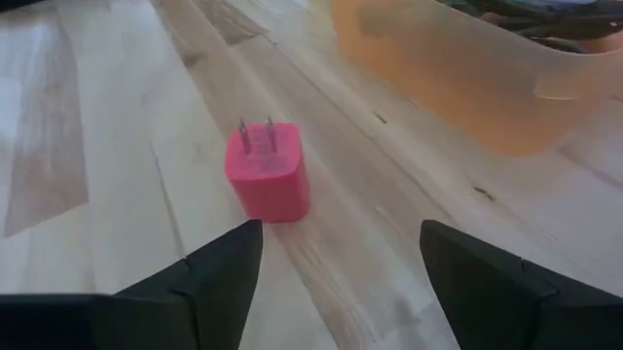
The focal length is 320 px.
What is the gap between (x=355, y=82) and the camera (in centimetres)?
23.3

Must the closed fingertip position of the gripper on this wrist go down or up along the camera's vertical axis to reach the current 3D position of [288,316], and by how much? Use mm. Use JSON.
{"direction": "down", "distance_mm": 41}

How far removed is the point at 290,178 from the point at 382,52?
0.419 feet

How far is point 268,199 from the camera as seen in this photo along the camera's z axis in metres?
0.147

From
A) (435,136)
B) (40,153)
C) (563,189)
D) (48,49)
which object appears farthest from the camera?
(48,49)

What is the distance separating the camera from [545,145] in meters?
0.174

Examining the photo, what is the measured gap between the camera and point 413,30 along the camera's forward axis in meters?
0.178

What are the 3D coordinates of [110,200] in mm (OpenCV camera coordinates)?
(-120, 14, 187)

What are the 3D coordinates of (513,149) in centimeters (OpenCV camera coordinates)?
(10.9, -1.6, 17.2)

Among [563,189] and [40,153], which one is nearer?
[563,189]

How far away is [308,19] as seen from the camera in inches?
11.93

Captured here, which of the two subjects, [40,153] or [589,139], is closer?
[589,139]

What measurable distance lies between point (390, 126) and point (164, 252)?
0.486 feet

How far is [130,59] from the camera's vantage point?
0.960 feet

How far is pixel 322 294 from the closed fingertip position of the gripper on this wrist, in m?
0.046

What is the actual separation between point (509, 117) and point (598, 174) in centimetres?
5.7

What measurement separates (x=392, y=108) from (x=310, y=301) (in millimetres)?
135

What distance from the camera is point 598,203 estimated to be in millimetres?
153

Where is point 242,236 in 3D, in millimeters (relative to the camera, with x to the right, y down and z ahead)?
(-20, 17, 89)

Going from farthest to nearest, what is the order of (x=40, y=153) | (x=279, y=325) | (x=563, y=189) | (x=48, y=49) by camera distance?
(x=48, y=49) > (x=40, y=153) > (x=563, y=189) > (x=279, y=325)

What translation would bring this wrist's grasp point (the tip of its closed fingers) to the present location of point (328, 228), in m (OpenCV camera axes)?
(-0.003, 0.007, 0.051)

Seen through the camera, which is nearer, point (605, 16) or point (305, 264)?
point (305, 264)

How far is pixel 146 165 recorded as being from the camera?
7.97 inches

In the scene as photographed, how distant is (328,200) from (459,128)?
9.4 centimetres

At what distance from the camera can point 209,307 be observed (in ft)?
0.218

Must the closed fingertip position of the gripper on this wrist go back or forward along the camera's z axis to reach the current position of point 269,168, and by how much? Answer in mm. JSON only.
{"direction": "forward", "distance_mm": 29}

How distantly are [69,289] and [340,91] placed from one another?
19.6cm
